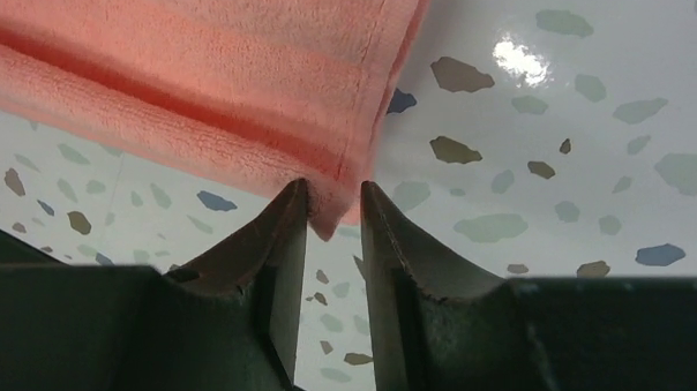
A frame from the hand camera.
How far to the left or right of where the gripper is pointing is the pink towel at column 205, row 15, in cm? Return JSON. Positive means right. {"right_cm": -3.8}
How far to go forward till I'm level with the pink towel, in cm? Return JSON. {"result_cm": 3.3}
